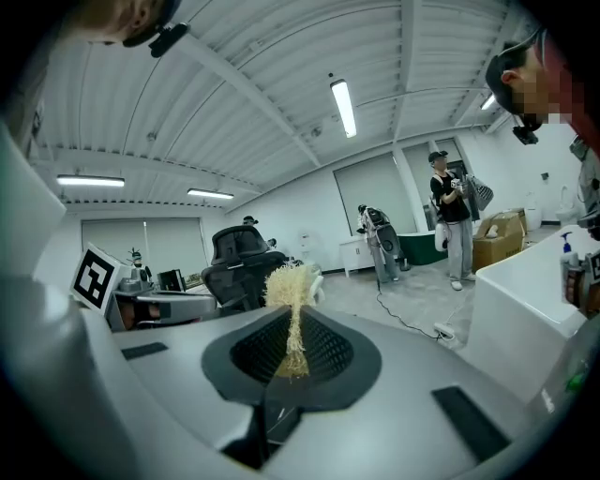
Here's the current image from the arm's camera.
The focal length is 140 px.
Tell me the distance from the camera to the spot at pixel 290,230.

~3.73 m.

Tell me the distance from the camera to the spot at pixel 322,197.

~3.39 m.

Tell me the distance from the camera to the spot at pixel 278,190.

~3.79 m.

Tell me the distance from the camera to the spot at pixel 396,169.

~2.75 m.

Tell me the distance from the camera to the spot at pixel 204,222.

~3.97 m.

